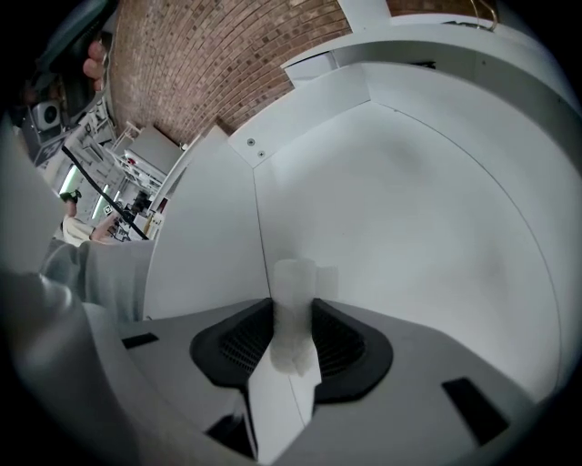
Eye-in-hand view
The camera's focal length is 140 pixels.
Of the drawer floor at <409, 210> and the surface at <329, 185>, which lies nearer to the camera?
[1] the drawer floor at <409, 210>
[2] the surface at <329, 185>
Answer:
1
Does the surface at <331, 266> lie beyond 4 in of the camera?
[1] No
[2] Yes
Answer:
2
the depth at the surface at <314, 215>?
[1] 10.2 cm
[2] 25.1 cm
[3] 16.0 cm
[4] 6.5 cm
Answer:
3
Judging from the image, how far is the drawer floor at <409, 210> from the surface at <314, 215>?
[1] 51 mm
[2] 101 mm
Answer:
2
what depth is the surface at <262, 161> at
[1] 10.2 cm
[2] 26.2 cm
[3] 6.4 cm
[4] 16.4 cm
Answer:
2
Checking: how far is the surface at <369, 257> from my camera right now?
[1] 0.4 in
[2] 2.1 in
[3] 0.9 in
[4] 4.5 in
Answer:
4
